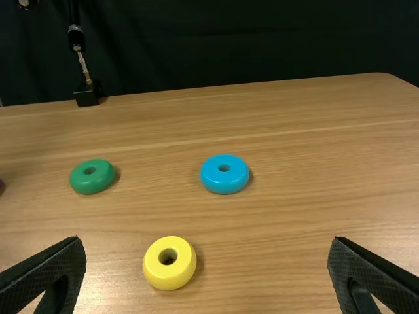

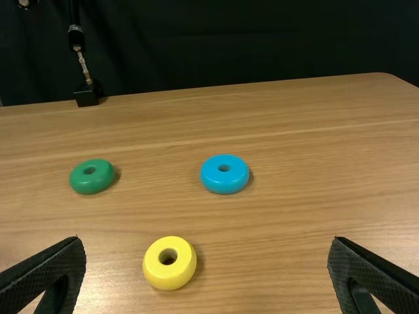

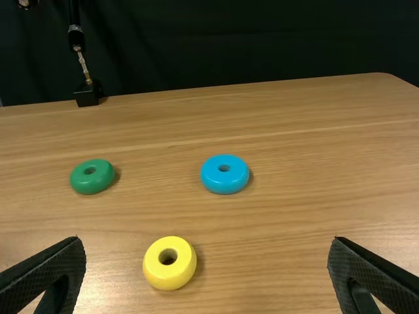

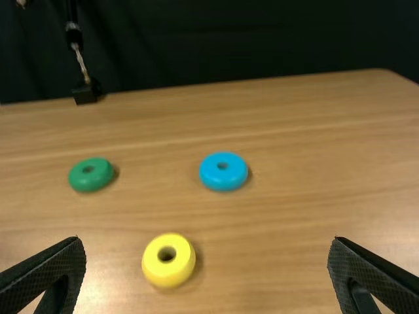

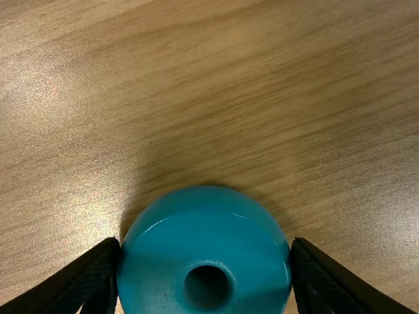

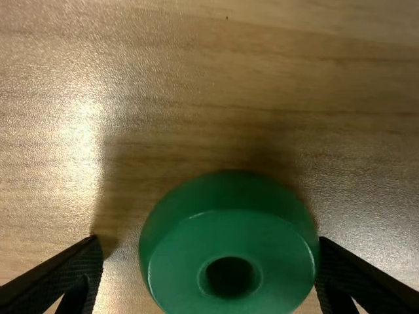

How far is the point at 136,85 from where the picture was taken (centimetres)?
7.3 cm.

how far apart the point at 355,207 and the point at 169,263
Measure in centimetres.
6.8 cm.

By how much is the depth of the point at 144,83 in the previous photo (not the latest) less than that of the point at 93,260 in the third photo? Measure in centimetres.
16.3 cm.

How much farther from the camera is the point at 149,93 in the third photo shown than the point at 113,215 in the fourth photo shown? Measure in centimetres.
29.8 cm.

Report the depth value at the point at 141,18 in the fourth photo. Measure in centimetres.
62.2 cm.

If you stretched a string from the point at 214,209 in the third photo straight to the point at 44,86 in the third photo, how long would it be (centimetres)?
65.9 cm.

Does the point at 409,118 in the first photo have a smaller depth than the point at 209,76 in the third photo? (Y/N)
Y.

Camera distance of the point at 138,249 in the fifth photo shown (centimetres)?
7.8 cm.

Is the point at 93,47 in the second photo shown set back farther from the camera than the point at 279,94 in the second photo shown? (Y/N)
Y.

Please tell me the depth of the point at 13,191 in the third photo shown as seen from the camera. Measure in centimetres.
35.0 cm.

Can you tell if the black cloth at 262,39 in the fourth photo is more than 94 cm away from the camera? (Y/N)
N.

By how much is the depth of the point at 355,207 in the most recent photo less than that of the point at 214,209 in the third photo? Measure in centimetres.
20.8 cm.

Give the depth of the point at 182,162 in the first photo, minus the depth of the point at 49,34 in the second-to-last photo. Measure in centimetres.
28.6 cm.

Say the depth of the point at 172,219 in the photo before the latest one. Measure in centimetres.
7.8 cm.

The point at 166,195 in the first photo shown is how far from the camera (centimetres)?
32.2 cm.

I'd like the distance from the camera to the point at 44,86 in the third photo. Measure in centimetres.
69.7 cm.

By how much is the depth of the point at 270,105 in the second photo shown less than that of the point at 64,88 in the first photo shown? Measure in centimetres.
19.5 cm.

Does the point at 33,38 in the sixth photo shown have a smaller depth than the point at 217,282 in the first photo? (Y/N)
Y.

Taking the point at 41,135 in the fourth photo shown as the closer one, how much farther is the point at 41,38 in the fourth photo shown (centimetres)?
15.9 cm.

